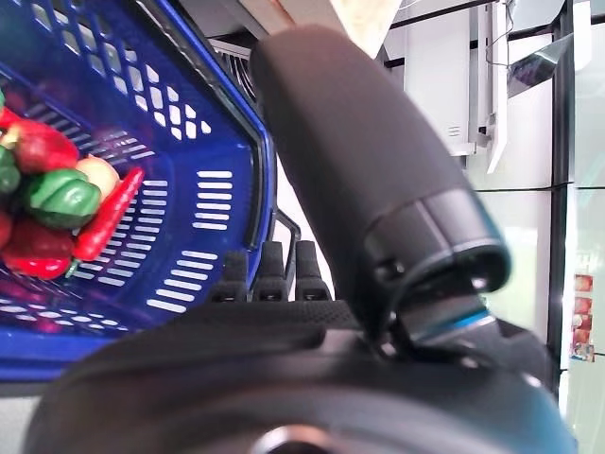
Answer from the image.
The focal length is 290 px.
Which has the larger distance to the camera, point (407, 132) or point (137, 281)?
Point (137, 281).

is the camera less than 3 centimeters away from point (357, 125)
No.

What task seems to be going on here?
Picking or placing vegetables with a robot hand

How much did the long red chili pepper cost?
The photo can't show what the chili pepper cost, so I can't tell.

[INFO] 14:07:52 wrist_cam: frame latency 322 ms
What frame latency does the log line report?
The log line reports a frame latency of 322 ms.

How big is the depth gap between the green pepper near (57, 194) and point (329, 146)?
30.0 centimeters.

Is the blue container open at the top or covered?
It is open at the top.

